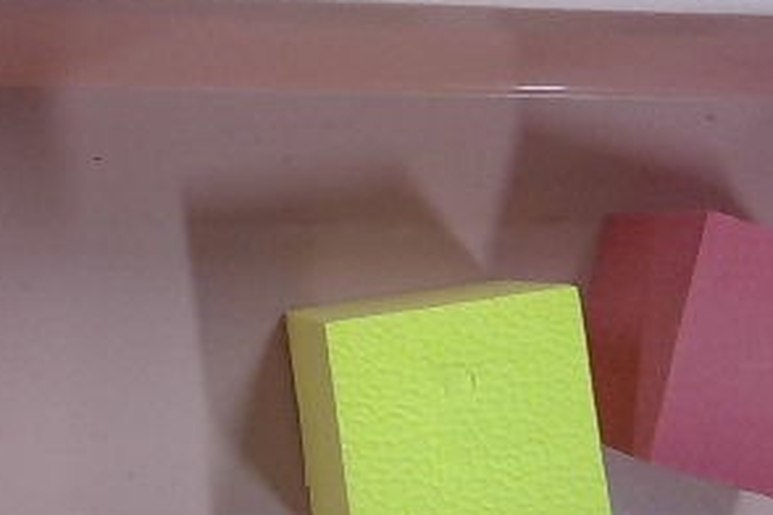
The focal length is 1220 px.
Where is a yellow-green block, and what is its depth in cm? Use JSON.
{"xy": [450, 424], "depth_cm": 28.0}
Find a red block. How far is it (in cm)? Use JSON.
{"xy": [753, 345], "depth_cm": 29.6}
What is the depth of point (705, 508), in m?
0.35
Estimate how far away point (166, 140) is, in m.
0.34
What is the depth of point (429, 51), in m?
0.30
